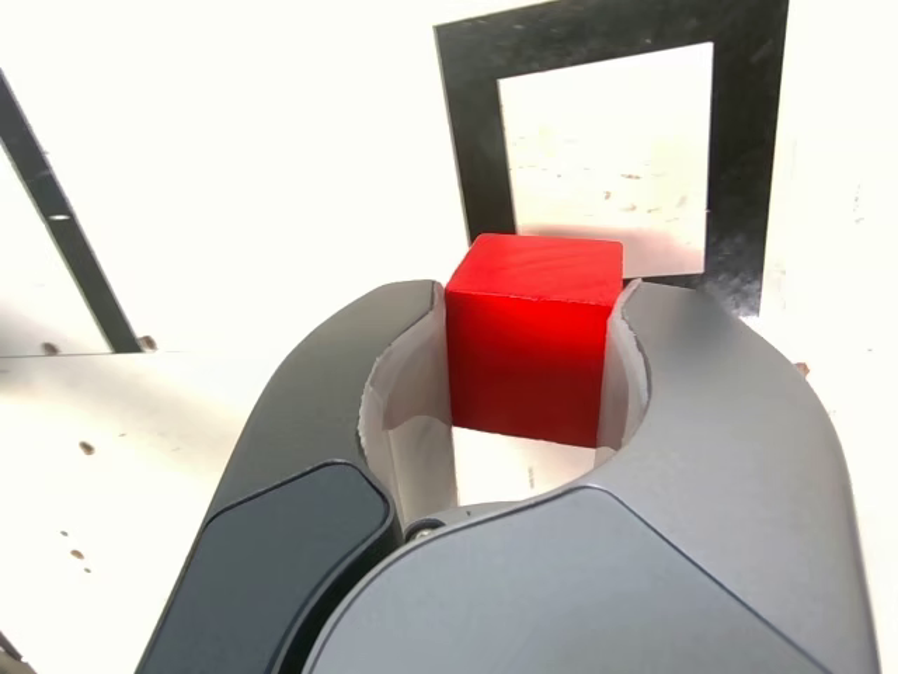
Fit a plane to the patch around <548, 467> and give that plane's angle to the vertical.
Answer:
90°.
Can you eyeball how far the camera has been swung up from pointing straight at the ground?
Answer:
32°.
